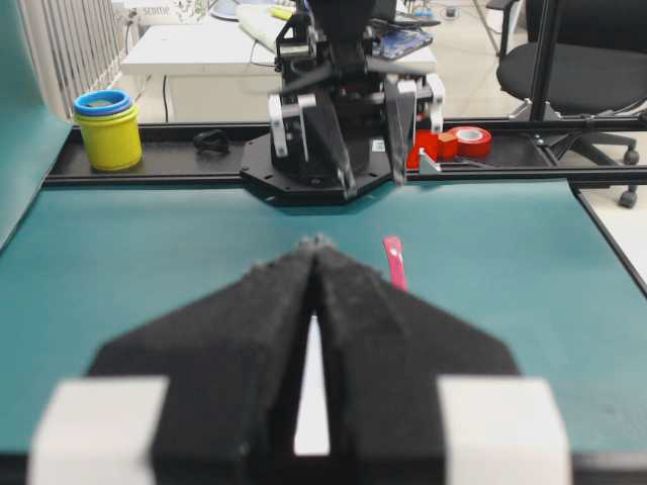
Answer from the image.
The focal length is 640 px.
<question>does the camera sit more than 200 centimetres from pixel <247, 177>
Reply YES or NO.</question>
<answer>NO.</answer>
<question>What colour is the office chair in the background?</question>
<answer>Black.</answer>
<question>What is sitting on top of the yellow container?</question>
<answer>A blue ring-shaped object is on top of the yellow container.</answer>
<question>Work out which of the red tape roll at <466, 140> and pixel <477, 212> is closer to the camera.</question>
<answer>Pixel <477, 212>.</answer>
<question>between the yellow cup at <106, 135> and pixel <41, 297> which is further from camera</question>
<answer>The yellow cup at <106, 135>.</answer>
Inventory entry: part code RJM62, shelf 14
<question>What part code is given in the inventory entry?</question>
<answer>The part code is RJM62.</answer>
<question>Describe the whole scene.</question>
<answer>A gripper reaches over a teal work surface that has a thin pink object and a white strip on it. Along the far edge there is a black tray area holding a yellow container, a robot arm's base and some red items. Behind that are a white desk and an office chair.</answer>
